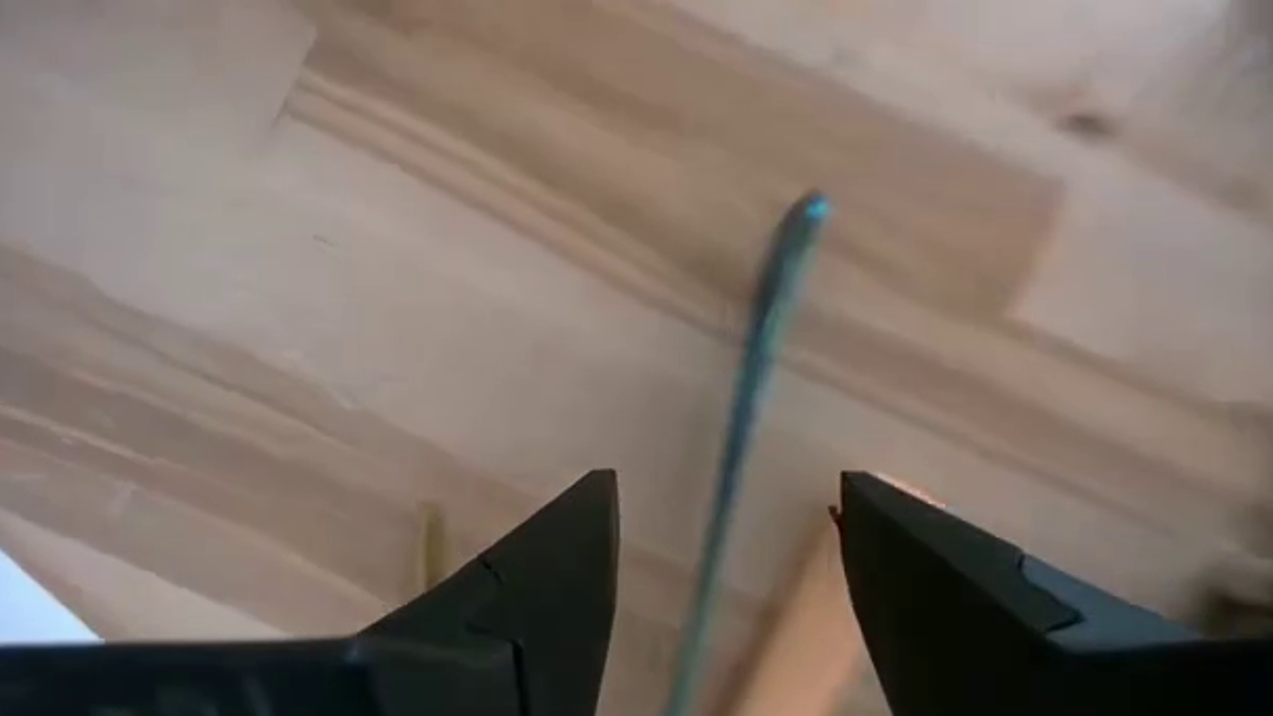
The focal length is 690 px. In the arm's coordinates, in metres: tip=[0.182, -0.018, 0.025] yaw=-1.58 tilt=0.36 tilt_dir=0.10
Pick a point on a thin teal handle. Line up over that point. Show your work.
Thin teal handle: pixel (753, 389)
Spot straight below the gripper: (728, 458)
Offset right in the image ≈ 0.006 m
Offset up in the image ≈ 0.015 m
Image right, in the arm's axes = (cos(yaw), sin(yaw)) = (cos(-1.58), sin(-1.58)) = (-0.009, -1.000)
Image up, in the arm's axes = (-sin(yaw), cos(yaw)) = (1.000, -0.009)
Move = offset right * image right + offset up * image up = 0.006 * (-0.009, -1.000) + 0.015 * (1.000, -0.009) = (0.015, -0.006) m
Goal = tip + move = (0.182, -0.018) + (0.015, -0.006) = (0.197, -0.024) m
Distance to move = sqrt(0.015^2 + (-0.006)^2) = 0.016 m
Lined up to begin with (within 0.02 m)? 0.016 < 0.02, so yes
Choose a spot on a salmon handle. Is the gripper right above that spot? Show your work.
Salmon handle: pixel (797, 628)
Spot straight below the gripper: (728, 458)
Offset right in the image ≈ 0.015 m
Offset up in the image ≈ -0.038 m
Image right, in the arm's axes = (cos(yaw), sin(yaw)) = (cos(-1.58), sin(-1.58)) = (-0.009, -1.000)
Image up, in the arm's axes = (-sin(yaw), cos(yaw)) = (1.000, -0.009)
Move = offset right * image right + offset up * image up = 0.015 * (-0.009, -1.000) + (-0.038) * (1.000, -0.009) = (-0.038, -0.015) m
Goal = tip + move = (0.182, -0.018) + (-0.038, -0.015) = (0.144, -0.033) m
Distance to move = sqrt((-0.038)^2 + (-0.015)^2) = 0.041 m
Lined up (within 0.02 m)? 0.041 >= 0.02, so no
